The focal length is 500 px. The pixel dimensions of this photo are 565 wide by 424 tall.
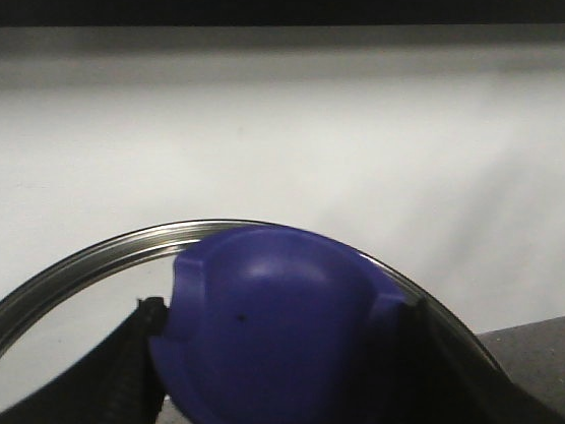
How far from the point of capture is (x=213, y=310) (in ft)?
0.39

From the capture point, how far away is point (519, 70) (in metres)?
0.36

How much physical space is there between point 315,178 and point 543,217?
22.7 cm

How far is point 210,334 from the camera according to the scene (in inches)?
4.48

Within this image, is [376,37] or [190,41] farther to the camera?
[376,37]

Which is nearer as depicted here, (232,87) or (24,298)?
(24,298)

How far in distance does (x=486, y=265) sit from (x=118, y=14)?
0.37 metres

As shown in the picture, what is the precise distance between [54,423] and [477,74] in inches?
13.82

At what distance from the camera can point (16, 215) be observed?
296 mm

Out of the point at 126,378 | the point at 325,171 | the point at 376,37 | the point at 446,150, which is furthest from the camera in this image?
the point at 446,150

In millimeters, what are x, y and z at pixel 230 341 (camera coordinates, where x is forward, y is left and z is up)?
(116, 12, -30)

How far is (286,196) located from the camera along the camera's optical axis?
1.141 ft

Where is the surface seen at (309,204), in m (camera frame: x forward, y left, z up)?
(0.358, -0.019, 0.005)

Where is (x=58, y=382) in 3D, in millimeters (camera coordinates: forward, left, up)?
(78, 34, -26)

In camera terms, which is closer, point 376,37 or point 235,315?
point 235,315

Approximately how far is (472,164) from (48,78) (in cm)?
29.8

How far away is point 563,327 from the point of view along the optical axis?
50.7 centimetres

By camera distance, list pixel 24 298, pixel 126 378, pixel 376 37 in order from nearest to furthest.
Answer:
pixel 126 378 → pixel 24 298 → pixel 376 37

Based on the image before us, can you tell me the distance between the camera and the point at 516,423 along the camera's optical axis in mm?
71

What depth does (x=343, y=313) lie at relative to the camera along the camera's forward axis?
0.405ft

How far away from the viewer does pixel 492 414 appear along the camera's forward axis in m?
0.07

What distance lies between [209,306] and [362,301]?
0.121ft
